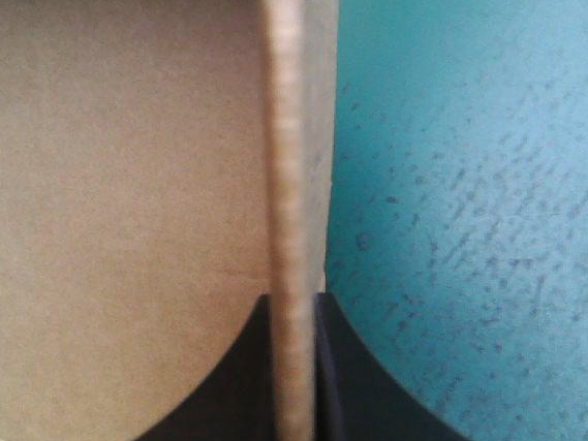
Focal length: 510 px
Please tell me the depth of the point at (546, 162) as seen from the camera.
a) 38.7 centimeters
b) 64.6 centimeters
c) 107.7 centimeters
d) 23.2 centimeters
d)
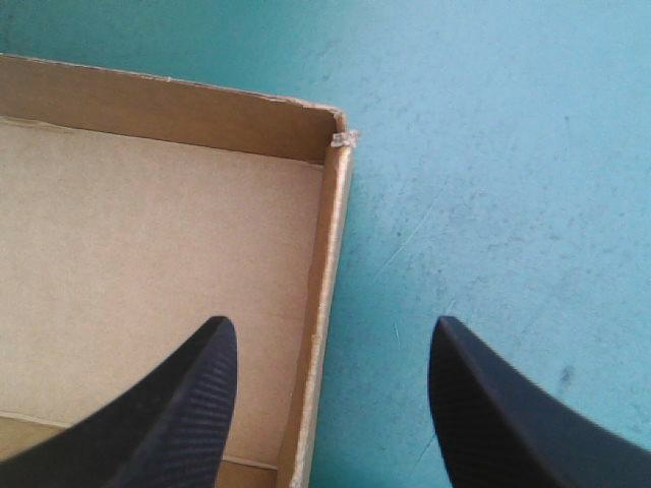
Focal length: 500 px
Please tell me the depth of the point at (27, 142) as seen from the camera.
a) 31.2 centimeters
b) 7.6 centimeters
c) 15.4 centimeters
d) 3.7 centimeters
a)
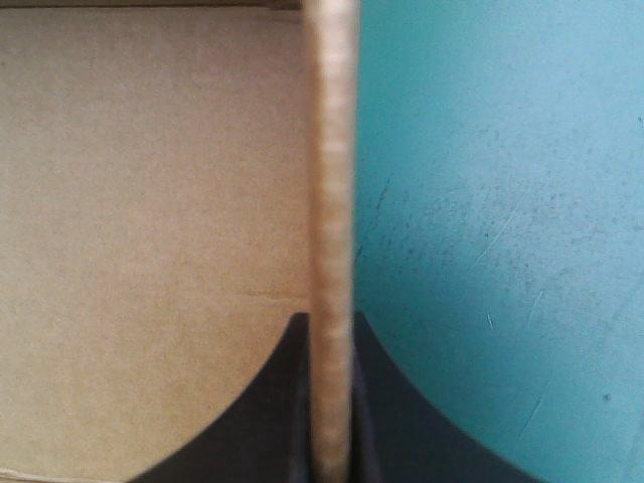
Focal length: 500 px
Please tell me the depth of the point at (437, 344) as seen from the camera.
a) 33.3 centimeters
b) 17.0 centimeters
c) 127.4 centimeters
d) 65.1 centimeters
a)
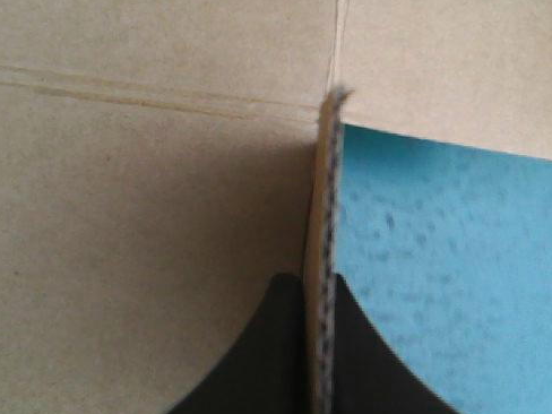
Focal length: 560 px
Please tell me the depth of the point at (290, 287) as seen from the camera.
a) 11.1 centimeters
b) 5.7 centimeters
a)
